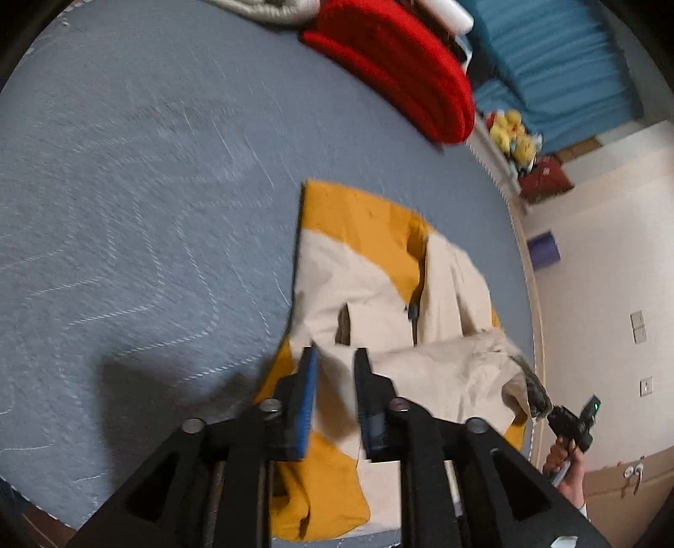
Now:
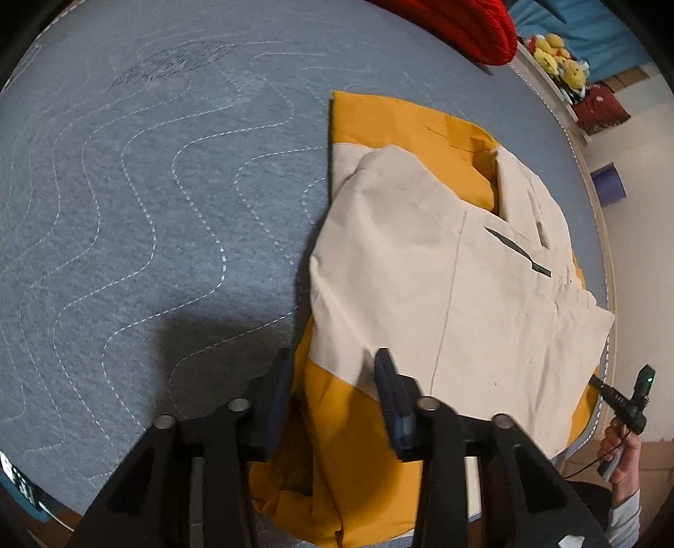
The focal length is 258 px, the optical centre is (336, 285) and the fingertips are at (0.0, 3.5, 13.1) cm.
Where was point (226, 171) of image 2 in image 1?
[220, 237]
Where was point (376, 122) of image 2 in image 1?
[336, 214]
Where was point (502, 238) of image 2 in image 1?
[421, 312]
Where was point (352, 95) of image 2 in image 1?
[320, 185]
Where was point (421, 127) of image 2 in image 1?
[369, 217]
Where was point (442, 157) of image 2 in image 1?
[383, 244]
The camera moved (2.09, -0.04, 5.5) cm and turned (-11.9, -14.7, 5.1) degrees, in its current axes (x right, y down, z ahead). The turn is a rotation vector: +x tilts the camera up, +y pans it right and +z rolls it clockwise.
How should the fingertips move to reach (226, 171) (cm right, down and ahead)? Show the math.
Same point in image 1: (220, 237)
Lens distortion: large, but it has little effect on this depth
Corrected for the turn = (220, 237) rotated by (11.9, 14.7, -5.1) degrees = (283, 192)
Parallax in x = 283 − 226 = 57 px
Pixels from centre = 283 − 336 = -53 px
Depth = (focal length × move right − pixels from centre × move ahead) ÷ parallax = (258 × 2.09 − (-53) × 5.5) ÷ 57 = (539.22 − (-291.5)) ÷ 57 = 830.72 ÷ 57 = 14.6 cm
Right of the camera ≈ -7.2 cm
Down from the camera ≈ -7.5 cm
From the fingertips = (right, down, depth) − fingertips = (-7.2, -7.5, 14.6) − (0.0, 3.5, 13.1) = (-7.2, -11.0, 1.5) cm
If I closed now, would that point be between the fingertips? no
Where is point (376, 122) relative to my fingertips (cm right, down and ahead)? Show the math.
Same point in image 1: (336, 214)
Lens distortion: too large to triangulate
Depth ≈ 17.8 cm
Right of the camera ≈ 3.3 cm
Down from the camera ≈ -13.3 cm
From the fingertips = (right, down, depth) − fingertips = (3.3, -13.3, 17.8) − (0.0, 3.5, 13.1) = (3.3, -16.8, 4.7) cm
If I closed now, would that point be between the fingertips? no
